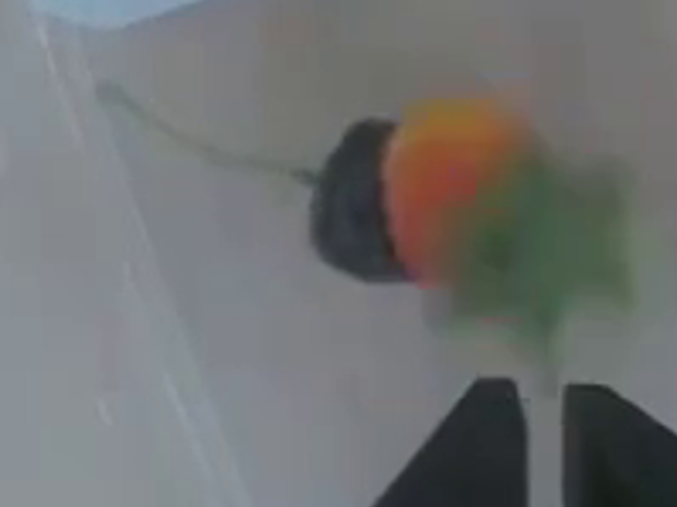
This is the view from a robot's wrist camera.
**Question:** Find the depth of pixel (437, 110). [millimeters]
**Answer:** 167mm

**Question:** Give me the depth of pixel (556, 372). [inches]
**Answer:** 6.7in

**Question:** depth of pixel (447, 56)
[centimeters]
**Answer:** 16.5cm

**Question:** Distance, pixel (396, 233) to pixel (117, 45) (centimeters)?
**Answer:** 5.2cm

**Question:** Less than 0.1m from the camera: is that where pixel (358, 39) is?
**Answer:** No

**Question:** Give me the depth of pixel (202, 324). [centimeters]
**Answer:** 18.4cm

